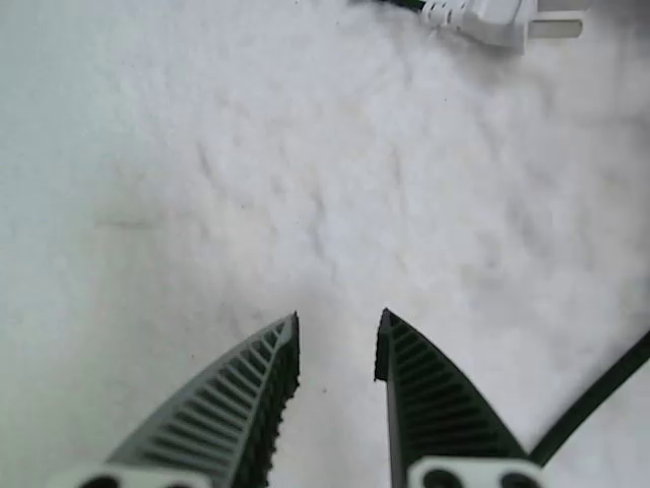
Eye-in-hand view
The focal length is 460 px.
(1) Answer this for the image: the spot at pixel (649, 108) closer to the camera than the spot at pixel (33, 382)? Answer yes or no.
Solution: yes
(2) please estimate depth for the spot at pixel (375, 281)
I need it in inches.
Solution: roughly 5.9 inches
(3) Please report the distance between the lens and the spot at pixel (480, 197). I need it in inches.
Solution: roughly 5.6 inches
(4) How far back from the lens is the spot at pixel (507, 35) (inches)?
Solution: roughly 5.3 inches
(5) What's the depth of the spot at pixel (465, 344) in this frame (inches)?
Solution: roughly 5.6 inches
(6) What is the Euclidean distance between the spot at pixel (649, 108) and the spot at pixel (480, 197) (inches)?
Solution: roughly 2.1 inches
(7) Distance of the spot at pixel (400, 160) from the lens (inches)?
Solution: roughly 5.9 inches
